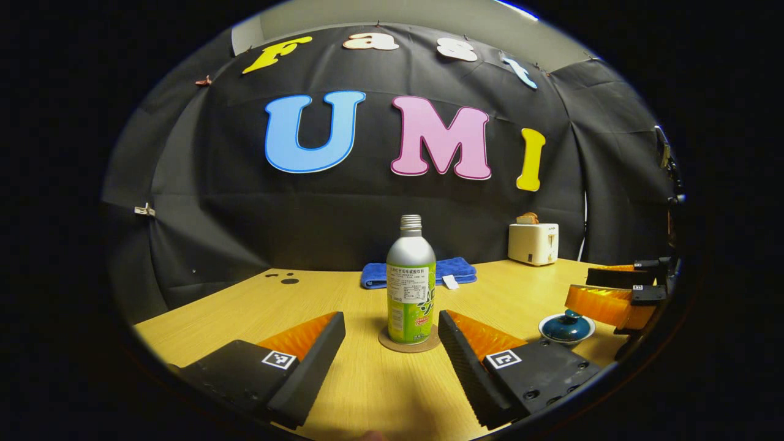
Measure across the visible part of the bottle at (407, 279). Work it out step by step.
True size: about 5.9 cm
Endpoints: (386, 279), (435, 279)
Apparent size = 435 - 386 = 49 px
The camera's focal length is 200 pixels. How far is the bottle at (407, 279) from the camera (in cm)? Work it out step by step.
Depth = focal length * true size / apparent size = 200 * 5.9 / 49 = 24.1 cm
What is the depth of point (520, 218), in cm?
64.0
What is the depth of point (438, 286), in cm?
47.5
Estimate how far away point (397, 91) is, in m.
0.518
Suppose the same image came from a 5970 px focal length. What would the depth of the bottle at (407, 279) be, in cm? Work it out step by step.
Depth = focal length * true size / apparent size = 5970 * 5.9 / 49 = 718.8 cm
